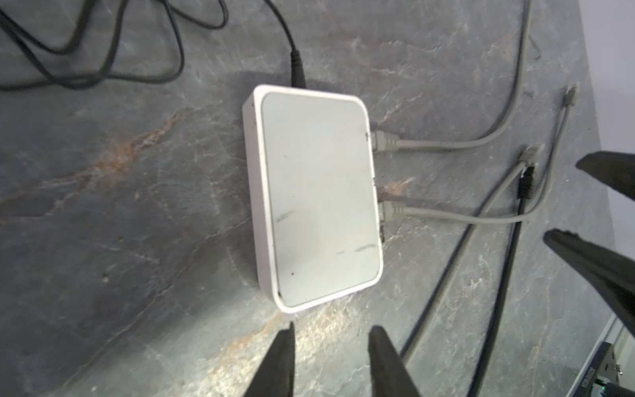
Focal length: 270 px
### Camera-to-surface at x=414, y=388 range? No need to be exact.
The distance from the camera to the surface at x=414, y=388 is 71 millimeters.

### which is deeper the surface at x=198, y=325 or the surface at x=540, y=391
Of the surface at x=198, y=325 and the surface at x=540, y=391, the one sitting further away is the surface at x=540, y=391.

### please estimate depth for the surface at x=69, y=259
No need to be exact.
From where the picture was taken, the surface at x=69, y=259 is about 110 millimeters away.

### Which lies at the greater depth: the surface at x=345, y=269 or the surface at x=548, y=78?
Of the two, the surface at x=345, y=269 and the surface at x=548, y=78, the farther is the surface at x=548, y=78.

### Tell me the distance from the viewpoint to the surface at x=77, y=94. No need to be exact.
The range from the camera to the surface at x=77, y=94 is 113 millimeters.

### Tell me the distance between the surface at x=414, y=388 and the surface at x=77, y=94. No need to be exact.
As the crow flies, the surface at x=414, y=388 to the surface at x=77, y=94 is 157 millimeters.

